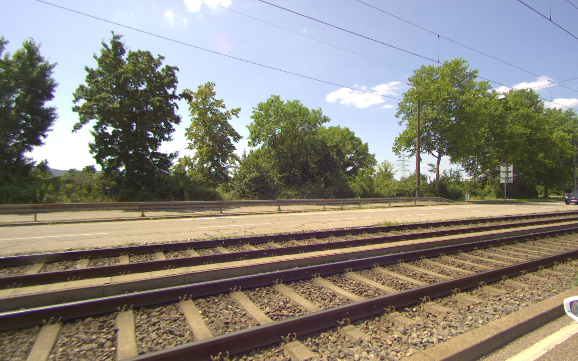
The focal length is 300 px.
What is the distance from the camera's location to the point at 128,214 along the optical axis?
14.4 m

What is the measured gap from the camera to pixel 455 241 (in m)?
7.89

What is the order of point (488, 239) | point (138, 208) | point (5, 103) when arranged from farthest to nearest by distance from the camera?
point (5, 103), point (138, 208), point (488, 239)

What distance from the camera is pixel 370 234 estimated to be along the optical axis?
8.95m

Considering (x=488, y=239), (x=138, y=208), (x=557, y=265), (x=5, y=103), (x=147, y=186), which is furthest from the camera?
(x=5, y=103)

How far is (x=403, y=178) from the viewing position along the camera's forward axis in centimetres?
3773

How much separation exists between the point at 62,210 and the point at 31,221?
3939mm

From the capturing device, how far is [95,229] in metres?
10.4

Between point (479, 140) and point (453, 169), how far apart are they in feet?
20.7

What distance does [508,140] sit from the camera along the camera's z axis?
43.6 m

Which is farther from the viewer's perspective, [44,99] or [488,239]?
[44,99]

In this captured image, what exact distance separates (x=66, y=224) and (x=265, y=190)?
44.5 ft

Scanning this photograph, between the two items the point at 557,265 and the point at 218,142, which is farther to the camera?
the point at 218,142

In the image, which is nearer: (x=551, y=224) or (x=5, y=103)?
(x=551, y=224)

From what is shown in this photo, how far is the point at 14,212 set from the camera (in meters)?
14.0

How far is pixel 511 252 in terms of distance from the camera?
676 centimetres

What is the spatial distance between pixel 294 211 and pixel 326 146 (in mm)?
13701

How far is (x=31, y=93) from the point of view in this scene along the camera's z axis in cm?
1888

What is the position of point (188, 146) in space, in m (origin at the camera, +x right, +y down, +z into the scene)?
(-8.93, -3.07, 25.87)

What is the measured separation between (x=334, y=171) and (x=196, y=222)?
21.7 m

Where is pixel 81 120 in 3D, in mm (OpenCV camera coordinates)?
(-13718, -3888, 19342)

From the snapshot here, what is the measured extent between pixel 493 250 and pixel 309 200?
1429cm

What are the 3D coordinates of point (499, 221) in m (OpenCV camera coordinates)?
(9.29, 1.65, 13.19)
